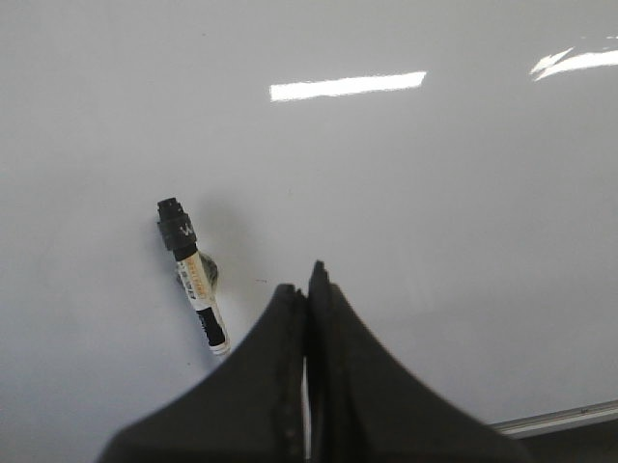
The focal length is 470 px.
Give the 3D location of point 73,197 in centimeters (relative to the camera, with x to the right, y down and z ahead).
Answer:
(-16.6, -0.9, 33.5)

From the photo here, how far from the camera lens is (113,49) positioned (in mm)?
325

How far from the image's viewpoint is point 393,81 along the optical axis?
35.3 cm

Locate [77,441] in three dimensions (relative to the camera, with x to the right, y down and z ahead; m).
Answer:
(-0.178, 0.177, 0.365)

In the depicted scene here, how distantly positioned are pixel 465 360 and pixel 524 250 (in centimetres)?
10.3

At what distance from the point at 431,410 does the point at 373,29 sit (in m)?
0.32

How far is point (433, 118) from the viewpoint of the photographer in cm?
36.1

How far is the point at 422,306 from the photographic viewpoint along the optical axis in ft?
1.26

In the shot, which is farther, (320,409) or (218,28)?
(218,28)

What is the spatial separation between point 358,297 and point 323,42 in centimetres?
19.5

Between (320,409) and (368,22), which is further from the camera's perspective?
(368,22)

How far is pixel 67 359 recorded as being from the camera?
1.156 feet

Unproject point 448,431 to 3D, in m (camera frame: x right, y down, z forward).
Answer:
(0.017, 0.028, 0.060)

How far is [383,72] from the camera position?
1.152 ft

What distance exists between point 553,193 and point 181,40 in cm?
30.7

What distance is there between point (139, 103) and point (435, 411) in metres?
0.32

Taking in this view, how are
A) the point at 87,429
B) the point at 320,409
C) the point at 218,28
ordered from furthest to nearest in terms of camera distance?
the point at 87,429 → the point at 218,28 → the point at 320,409

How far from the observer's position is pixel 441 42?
0.35 metres

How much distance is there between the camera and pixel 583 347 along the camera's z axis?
40.8cm

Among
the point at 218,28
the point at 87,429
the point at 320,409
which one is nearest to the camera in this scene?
the point at 320,409

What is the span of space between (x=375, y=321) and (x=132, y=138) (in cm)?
23.1

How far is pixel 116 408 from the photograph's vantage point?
0.36m
